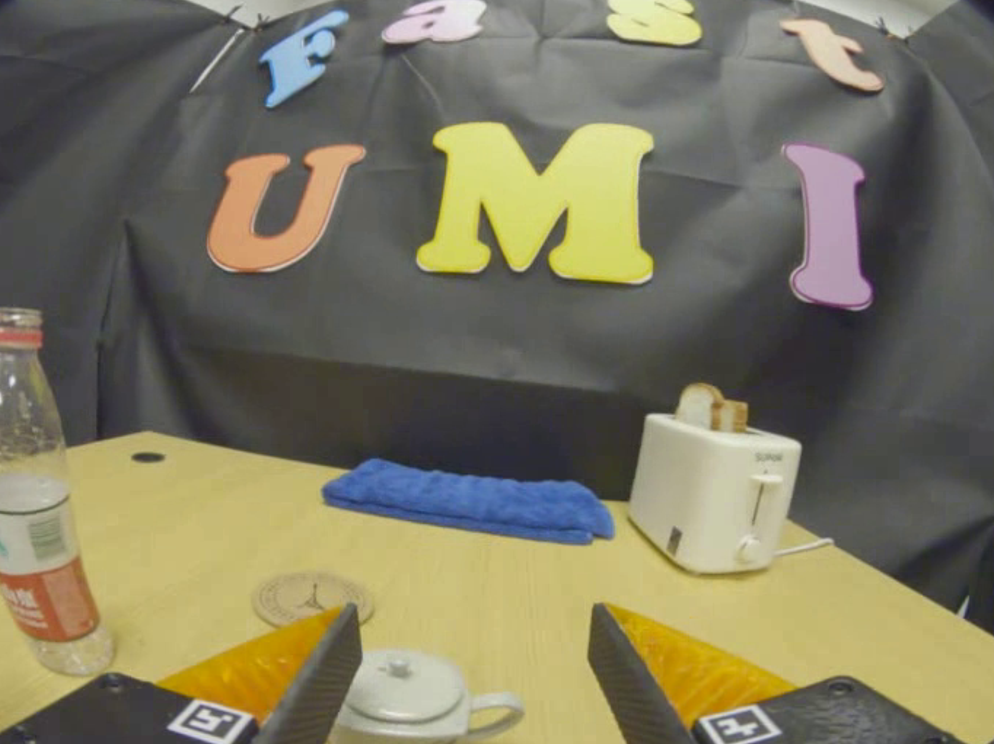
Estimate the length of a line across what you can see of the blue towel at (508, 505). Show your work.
True span ≈ 36.6 cm
Edges: (327, 484), (610, 517)
Span in the image = sqrt((610 - 327)^2 + (517 - 484)^2) = 285 px
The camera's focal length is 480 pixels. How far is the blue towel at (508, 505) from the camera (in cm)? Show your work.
Distance from the camera = focal length * true span / span in the image = 480 * 36.6 / 285 = 61.6 cm
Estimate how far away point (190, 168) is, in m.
0.797
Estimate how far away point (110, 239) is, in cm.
79.3
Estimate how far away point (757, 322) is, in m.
0.605
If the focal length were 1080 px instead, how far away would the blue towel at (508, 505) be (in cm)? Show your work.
Distance from the camera = focal length * true span / span in the image = 1080 * 36.6 / 285 = 138.7 cm
